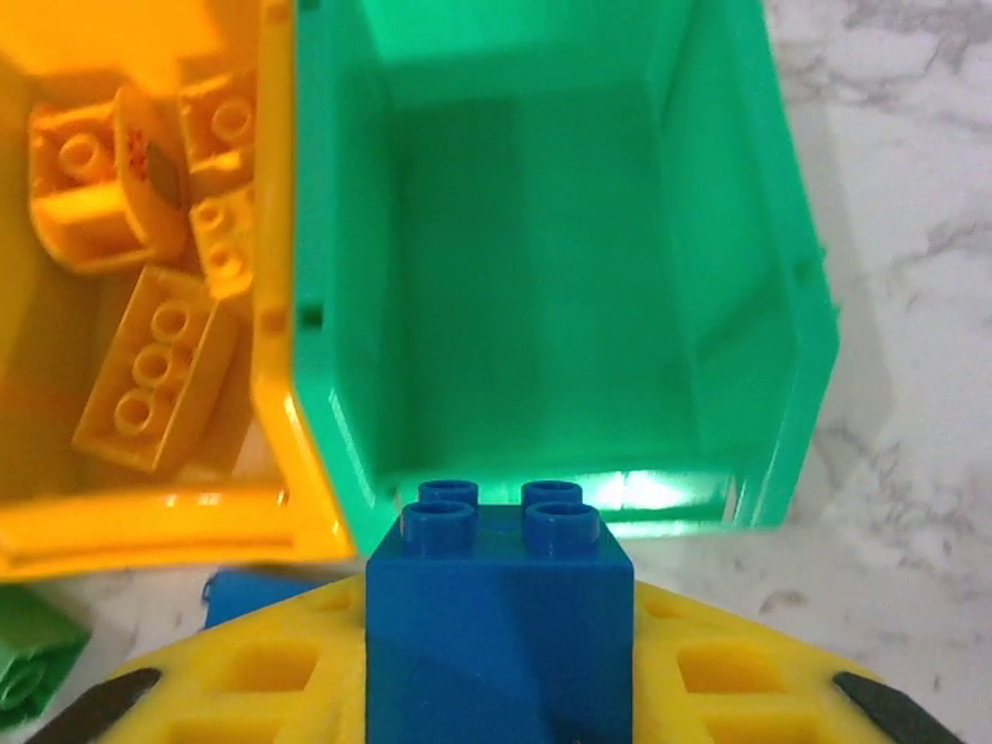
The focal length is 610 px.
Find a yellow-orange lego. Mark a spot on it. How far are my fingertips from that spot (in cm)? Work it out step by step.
Where the fingertips would meet: pixel (499, 612), depth ≈ 9.3 cm
Yellow-orange lego: pixel (104, 161), depth ≈ 20.0 cm
Ahead = object depth - fingertip depth = 20.0 - 9.3 = 10.7 cm
Right of the fingertips ≈ -13.0 cm
Down from the fingertips ≈ -10.7 cm
Distance = sqrt(ahead^2 + right^2 + down^2) = sqrt(10.7^2 + (-13.0)^2 + (-10.7)^2) = 19.9 cm
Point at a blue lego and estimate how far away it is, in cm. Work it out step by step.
Position in the image: (501, 611)
Opposite edges: (366, 612), (631, 612)
Apparent size = 631 - 366 = 265 px
Physical size ≈ 3.0 cm
Depth = focal length * physical size / apparent size = 610 * 3.0 / 265 = 6.9 cm
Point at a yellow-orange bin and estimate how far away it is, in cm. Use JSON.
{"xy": [78, 512], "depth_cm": 16.9}
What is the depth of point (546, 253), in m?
0.222
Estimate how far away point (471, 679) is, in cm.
6.9
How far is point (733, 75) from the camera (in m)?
0.151
